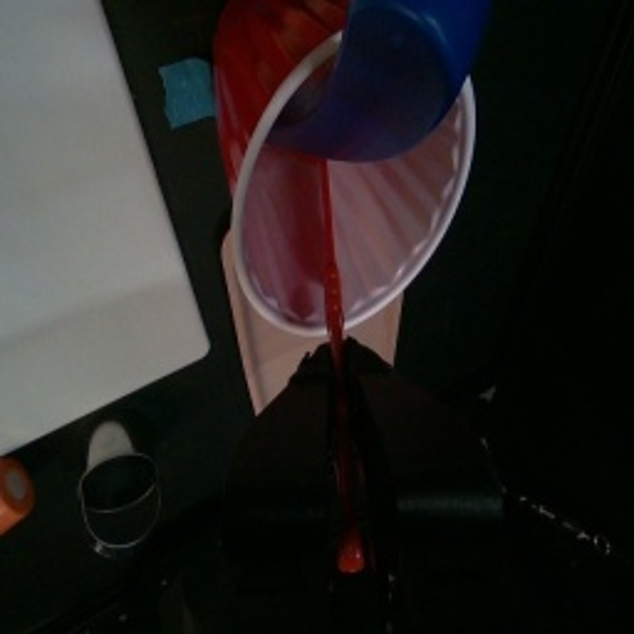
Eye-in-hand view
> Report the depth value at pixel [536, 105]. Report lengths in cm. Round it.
33cm
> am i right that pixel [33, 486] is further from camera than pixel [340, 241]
Yes
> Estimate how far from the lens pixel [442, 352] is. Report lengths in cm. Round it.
49cm
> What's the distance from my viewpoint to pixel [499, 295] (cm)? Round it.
48cm
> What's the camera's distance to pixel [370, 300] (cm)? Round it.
19cm
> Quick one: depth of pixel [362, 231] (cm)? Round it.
19cm
